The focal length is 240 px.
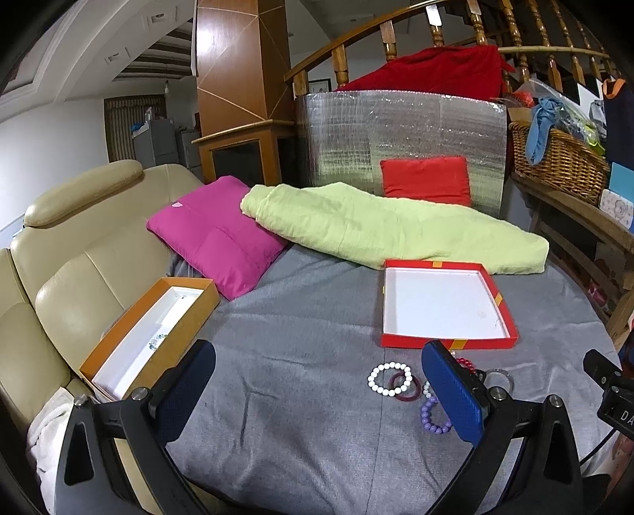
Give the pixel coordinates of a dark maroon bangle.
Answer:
(418, 390)

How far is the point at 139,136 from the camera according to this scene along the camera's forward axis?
2.93 m

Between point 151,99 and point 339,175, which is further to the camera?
point 151,99

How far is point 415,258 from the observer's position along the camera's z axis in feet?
1.90

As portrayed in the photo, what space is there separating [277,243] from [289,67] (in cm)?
106.9

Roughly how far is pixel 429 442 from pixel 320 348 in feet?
0.80

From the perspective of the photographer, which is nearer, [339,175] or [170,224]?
[170,224]

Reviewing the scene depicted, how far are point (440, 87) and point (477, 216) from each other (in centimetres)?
66.7

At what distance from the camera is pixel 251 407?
31.8 centimetres

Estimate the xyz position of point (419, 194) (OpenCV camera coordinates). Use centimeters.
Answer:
(45.2, -34.1, 96.7)

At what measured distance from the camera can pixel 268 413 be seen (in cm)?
30.8

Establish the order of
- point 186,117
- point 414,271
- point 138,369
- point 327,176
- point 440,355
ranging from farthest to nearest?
1. point 186,117
2. point 327,176
3. point 414,271
4. point 138,369
5. point 440,355

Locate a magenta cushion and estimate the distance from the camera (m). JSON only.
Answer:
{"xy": [214, 234], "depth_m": 0.597}

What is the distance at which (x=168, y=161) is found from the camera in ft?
11.20

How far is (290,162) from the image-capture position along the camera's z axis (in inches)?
43.06

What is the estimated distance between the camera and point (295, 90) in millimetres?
989

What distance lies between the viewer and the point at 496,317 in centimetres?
39.9

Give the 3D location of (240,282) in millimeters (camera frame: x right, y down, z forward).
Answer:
(-185, 26, 574)

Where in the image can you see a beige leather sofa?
(79,246)

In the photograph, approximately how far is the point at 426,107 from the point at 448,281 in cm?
83.6
